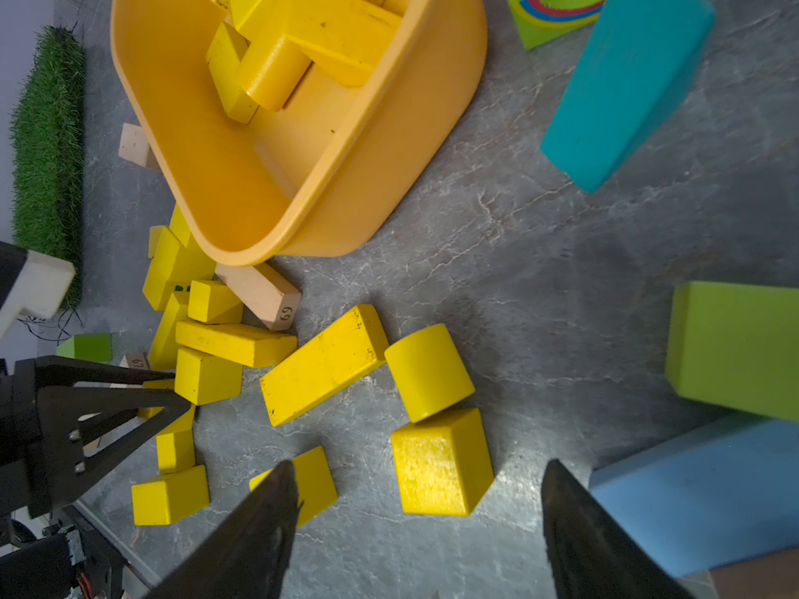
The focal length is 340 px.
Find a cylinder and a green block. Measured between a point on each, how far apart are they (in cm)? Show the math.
Cylinder: at (429, 370), depth: about 13.6 cm
Green block: at (759, 353), depth: about 8.5 cm
Offset across the image: about 8.2 cm
Depth offset = 13.6 - 8.5 = 5.1 cm
Straight-line distance = sqrt(offset across the image^2 + depth offset^2) = sqrt(8.2^2 + 5.1^2) = 9.7 cm
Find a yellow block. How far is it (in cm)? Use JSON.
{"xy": [441, 460], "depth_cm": 12.7}
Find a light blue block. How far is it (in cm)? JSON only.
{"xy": [728, 497], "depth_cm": 9.7}
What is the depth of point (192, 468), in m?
0.256
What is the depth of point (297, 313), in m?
0.214
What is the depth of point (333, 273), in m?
0.200
